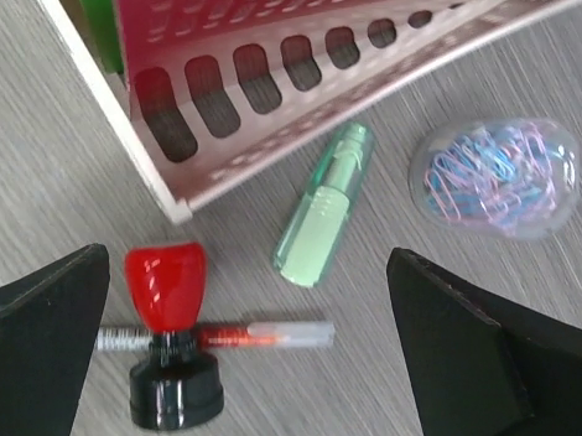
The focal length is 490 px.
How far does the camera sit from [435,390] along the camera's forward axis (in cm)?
11.5

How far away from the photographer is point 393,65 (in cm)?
25.5

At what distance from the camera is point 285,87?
0.784 ft

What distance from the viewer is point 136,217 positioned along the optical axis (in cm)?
22.2

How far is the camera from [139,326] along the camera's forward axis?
0.743 ft

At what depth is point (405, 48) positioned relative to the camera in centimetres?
25.7

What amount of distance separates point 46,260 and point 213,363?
0.09 metres

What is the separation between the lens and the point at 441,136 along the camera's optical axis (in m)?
0.25

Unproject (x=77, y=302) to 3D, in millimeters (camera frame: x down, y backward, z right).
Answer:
(22, -123, -56)

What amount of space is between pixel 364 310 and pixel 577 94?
18.0 cm

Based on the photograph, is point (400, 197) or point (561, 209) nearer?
point (561, 209)

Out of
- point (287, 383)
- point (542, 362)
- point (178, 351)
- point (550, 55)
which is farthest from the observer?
point (550, 55)

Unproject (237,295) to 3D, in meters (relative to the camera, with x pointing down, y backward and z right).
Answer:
(0.038, -0.240, -0.027)

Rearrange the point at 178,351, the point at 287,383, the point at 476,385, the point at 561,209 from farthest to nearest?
the point at 287,383, the point at 561,209, the point at 178,351, the point at 476,385

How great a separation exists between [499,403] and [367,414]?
196 mm

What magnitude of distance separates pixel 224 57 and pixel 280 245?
0.09 metres

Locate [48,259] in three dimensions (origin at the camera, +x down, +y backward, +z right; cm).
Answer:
(1.9, -21.2, -11.0)

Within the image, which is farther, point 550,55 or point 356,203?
point 550,55

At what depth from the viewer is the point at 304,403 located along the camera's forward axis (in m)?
0.26

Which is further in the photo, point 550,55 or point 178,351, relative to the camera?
point 550,55

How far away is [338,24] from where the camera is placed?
24.3cm

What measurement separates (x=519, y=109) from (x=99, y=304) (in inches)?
9.81

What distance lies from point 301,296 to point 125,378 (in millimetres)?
94
